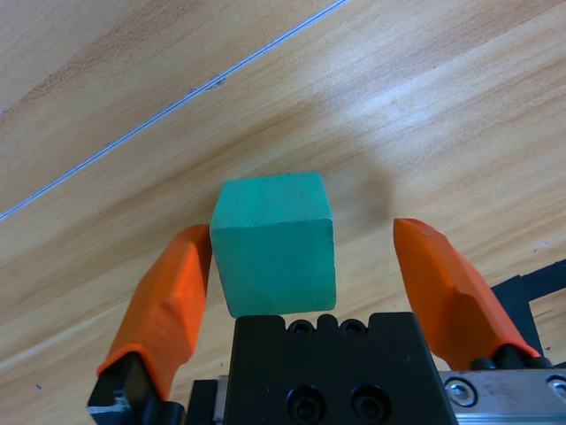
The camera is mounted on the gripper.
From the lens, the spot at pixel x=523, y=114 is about 13.7 cm away.
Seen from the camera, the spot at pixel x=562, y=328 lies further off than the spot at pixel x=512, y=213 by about 3.7 cm.
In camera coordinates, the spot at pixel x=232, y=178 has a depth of 14.8 cm.
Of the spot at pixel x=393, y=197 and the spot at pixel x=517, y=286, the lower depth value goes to the spot at pixel x=393, y=197.
